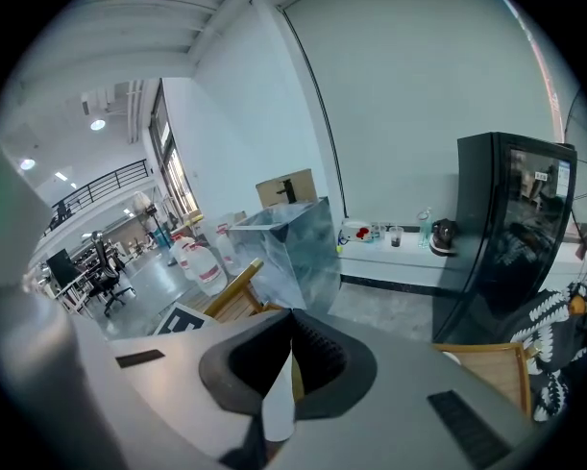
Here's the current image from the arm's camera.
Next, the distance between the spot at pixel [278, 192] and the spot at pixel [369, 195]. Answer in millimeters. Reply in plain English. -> They're about 677 mm apart.
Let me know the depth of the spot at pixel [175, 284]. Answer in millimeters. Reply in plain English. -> Its depth is about 1521 mm.
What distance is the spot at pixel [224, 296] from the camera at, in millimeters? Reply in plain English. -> About 305 mm.
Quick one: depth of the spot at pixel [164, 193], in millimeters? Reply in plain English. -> That's 3944 mm.
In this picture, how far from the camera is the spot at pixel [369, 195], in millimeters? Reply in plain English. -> Approximately 1002 mm.
